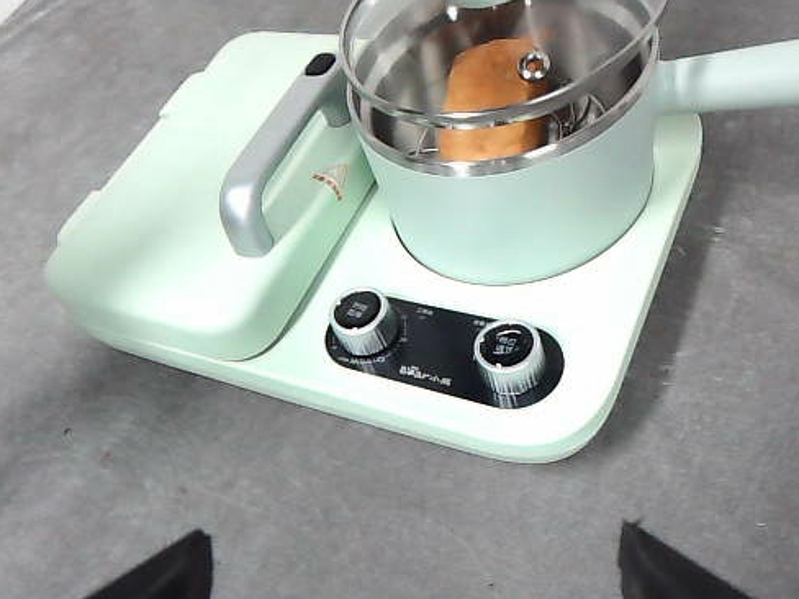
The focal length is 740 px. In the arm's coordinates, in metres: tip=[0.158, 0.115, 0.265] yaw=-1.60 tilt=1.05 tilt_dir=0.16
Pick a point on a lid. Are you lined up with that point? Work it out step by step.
Lid: pixel (405, 59)
Going straight down, the gripper lands: below the picture
Gap right in the picture ~ -0.035 m
Gap up in the picture ~ 0.322 m
Picture right, in the arm's axes = (cos(yaw), sin(yaw)) = (cos(-1.60), sin(-1.60)) = (-0.029, -1.000)
Picture up, in the arm's axes = (-sin(yaw), cos(yaw)) = (1.000, -0.029)
Move = gap right * picture right + gap up * picture up = -0.035 * (-0.029, -1.000) + 0.322 * (1.000, -0.029) = (0.323, 0.026) m
Goal = tip + move = (0.158, 0.115) + (0.323, 0.026) = (0.481, 0.141) m
Length of the move = sqrt(0.323**2 + 0.026**2) = 0.324 m
Lined up (within 0.02 m)? 0.324 >= 0.02, so no
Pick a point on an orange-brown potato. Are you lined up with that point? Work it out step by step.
Orange-brown potato: pixel (490, 97)
Going straight down, the gripper lands: below the picture
Gap right in the picture ~ 0.007 m
Gap up in the picture ~ 0.275 m
Picture right, in the arm's axes = (cos(yaw), sin(yaw)) = (cos(-1.60), sin(-1.60)) = (-0.029, -1.000)
Picture up, in the arm's axes = (-sin(yaw), cos(yaw)) = (1.000, -0.029)
Move = gap right * picture right + gap up * picture up = 0.007 * (-0.029, -1.000) + 0.275 * (1.000, -0.029) = (0.275, -0.015) m
Goal = tip + move = (0.158, 0.115) + (0.275, -0.015) = (0.433, 0.100) m
Length of the move = sqrt(0.275**2 + (-0.015)**2) = 0.275 m
Lined up (within 0.02 m)? 0.275 >= 0.02, so no
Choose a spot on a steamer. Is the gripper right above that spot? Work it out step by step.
Steamer: pixel (518, 207)
Going straight down, the gripper lands: below the picture
Gap right in the picture ~ 0.010 m
Gap up in the picture ~ 0.228 m
Picture right, in the arm's axes = (cos(yaw), sin(yaw)) = (cos(-1.60), sin(-1.60)) = (-0.029, -1.000)
Picture up, in the arm's axes = (-sin(yaw), cos(yaw)) = (1.000, -0.029)
Move = gap right * picture right + gap up * picture up = 0.010 * (-0.029, -1.000) + 0.228 * (1.000, -0.029) = (0.228, -0.017) m
Goal = tip + move = (0.158, 0.115) + (0.228, -0.017) = (0.386, 0.098) m
Length of the move = sqrt(0.228**2 + (-0.017)**2) = 0.229 m
Lined up (within 0.02 m)? 0.229 >= 0.02, so no
